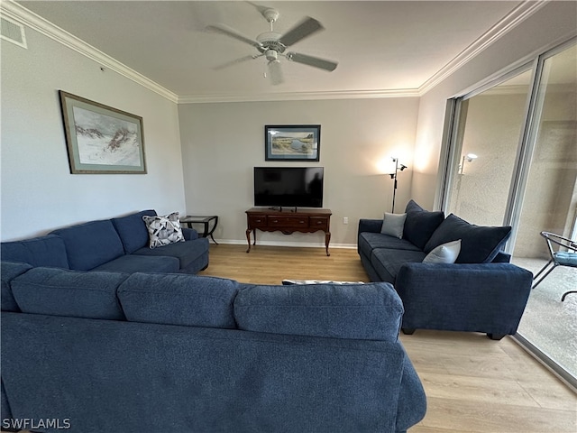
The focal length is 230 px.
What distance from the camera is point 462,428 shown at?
1.26 m

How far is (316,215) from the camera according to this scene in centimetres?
380

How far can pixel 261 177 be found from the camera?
404 centimetres

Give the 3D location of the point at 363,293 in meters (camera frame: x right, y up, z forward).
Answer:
(0.30, -0.30, 0.92)

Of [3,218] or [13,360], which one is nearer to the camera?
[13,360]

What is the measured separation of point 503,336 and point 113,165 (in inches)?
172

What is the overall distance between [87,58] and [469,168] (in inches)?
176

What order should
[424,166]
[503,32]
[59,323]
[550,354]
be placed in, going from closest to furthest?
1. [59,323]
2. [550,354]
3. [503,32]
4. [424,166]

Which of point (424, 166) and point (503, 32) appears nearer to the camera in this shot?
point (503, 32)

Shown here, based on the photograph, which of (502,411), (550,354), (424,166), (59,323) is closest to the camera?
(59,323)

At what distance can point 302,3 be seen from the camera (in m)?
1.80

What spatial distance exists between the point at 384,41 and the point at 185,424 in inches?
128

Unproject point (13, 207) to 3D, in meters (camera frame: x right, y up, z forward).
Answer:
(-2.28, 0.07, 1.94)

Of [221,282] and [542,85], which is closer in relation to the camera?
[221,282]

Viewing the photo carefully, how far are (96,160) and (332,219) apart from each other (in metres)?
3.43

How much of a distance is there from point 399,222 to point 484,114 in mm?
1502

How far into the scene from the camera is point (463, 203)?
2.91m

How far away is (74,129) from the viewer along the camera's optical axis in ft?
7.81

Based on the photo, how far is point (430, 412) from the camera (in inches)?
52.9

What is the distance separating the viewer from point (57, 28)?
2.14 meters

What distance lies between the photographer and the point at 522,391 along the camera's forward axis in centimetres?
149

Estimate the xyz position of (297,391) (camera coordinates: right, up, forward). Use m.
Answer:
(0.03, -0.69, 0.92)

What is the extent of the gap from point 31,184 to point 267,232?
3.06 m
